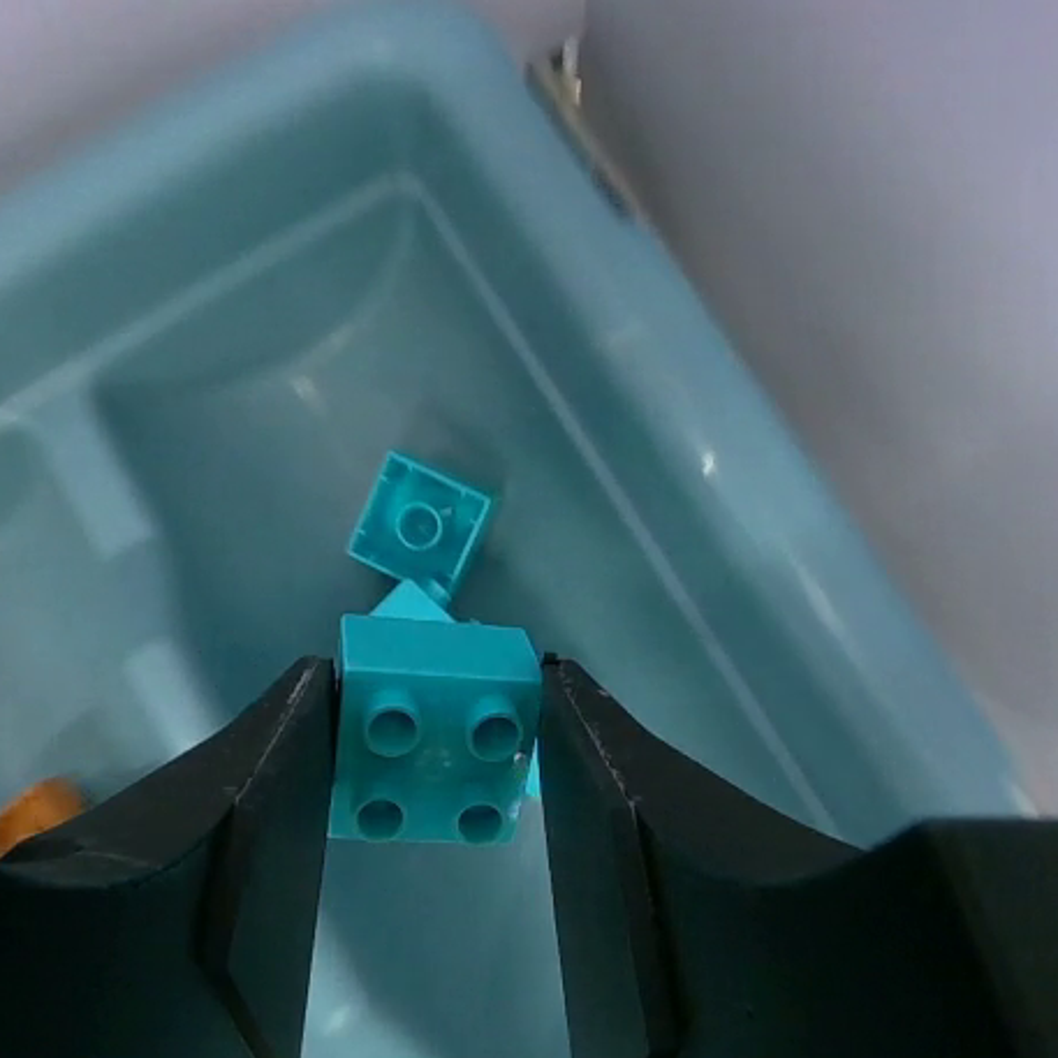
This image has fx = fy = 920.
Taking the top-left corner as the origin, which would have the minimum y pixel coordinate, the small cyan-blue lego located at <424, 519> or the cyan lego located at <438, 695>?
the small cyan-blue lego
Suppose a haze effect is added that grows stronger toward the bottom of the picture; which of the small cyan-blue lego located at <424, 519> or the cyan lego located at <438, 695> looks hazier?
the cyan lego
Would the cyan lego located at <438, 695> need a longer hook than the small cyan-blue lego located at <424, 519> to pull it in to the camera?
no
